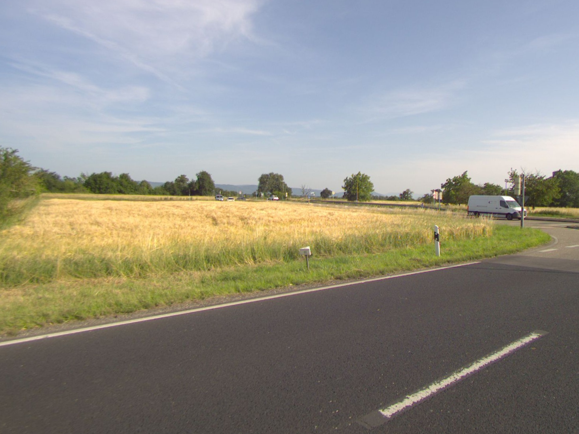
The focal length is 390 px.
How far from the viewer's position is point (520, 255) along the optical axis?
11.8 meters

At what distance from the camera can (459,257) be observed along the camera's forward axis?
10.7 m

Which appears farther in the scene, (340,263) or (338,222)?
(338,222)

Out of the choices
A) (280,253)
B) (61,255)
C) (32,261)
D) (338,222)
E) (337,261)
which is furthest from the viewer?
(338,222)

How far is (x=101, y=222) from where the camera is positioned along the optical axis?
17111mm

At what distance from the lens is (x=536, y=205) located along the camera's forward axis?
69.8 metres

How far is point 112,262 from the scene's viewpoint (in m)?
8.98

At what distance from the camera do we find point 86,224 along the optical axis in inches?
654

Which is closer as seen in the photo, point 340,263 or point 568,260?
point 340,263

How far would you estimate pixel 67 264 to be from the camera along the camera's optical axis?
8666 millimetres

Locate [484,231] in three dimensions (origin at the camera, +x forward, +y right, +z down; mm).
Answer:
(19420, 9962, 698)

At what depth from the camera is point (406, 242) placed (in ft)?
49.8

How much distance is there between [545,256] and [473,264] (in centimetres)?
315

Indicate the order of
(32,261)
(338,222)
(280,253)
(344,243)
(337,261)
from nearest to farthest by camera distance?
(32,261) < (337,261) < (280,253) < (344,243) < (338,222)

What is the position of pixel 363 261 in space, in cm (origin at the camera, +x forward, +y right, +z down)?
(1045, 200, 114)

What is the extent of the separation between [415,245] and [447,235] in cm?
325

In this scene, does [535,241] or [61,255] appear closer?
[61,255]

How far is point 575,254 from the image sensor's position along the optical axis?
1236 centimetres

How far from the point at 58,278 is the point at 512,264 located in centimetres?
1066

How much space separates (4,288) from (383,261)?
7925 millimetres

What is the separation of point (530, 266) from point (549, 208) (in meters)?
58.0

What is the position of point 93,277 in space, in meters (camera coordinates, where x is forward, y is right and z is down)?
(8.38, -3.97, 1.18)

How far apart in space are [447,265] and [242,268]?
518 centimetres
